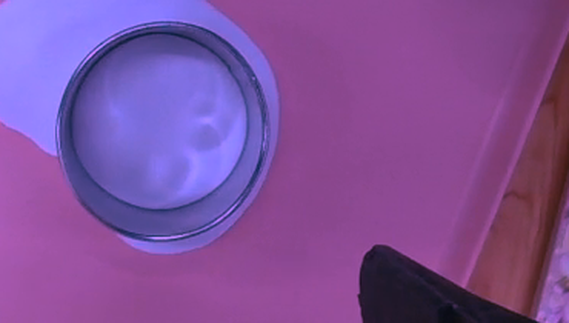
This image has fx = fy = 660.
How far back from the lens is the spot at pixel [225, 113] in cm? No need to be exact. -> 25 cm
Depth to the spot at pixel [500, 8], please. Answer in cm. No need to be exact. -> 27 cm
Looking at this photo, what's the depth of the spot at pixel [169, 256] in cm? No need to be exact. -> 25 cm
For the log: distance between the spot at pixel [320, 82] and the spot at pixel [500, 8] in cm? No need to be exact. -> 8 cm
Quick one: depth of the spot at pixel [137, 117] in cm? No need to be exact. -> 24 cm
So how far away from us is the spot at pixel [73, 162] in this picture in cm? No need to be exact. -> 24 cm
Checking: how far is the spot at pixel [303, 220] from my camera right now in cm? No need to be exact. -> 27 cm
